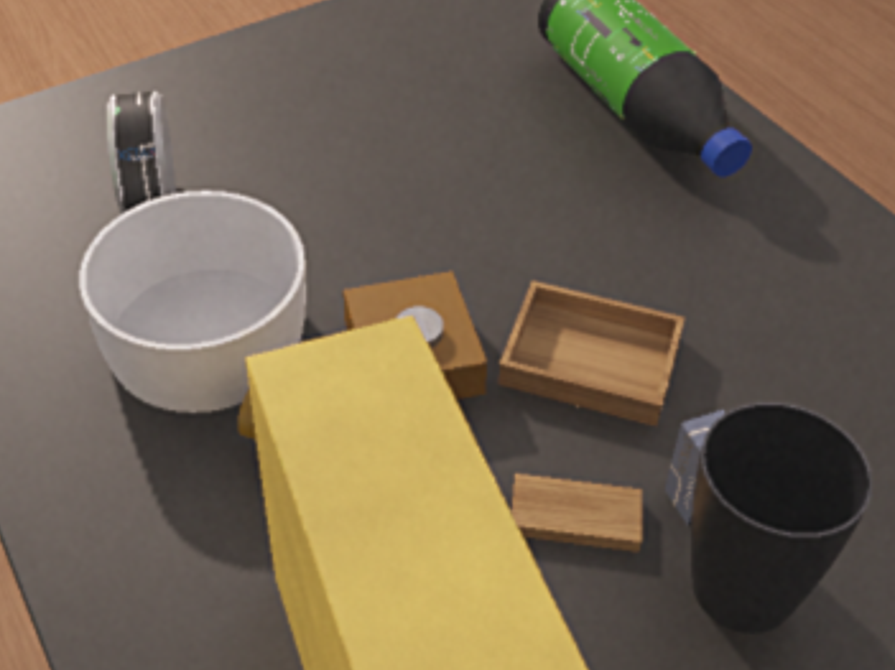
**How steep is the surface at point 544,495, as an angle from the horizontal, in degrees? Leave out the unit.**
0

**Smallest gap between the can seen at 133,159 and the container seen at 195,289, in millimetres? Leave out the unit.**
25

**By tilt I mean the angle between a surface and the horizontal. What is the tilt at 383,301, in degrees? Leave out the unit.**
1

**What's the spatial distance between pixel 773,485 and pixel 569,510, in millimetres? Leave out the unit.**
105

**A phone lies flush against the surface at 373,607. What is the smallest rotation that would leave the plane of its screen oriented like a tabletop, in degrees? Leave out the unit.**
0

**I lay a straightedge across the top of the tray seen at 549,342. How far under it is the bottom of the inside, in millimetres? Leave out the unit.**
15

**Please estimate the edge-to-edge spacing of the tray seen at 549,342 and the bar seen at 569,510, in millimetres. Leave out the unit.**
53

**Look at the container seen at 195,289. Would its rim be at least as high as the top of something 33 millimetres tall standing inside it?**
Yep.

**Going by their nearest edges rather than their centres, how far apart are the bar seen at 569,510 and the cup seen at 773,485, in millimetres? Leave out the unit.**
26

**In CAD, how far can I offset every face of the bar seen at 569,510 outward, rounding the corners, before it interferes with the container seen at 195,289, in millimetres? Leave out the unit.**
151

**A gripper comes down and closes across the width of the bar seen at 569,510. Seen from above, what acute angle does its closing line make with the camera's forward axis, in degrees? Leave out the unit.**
7

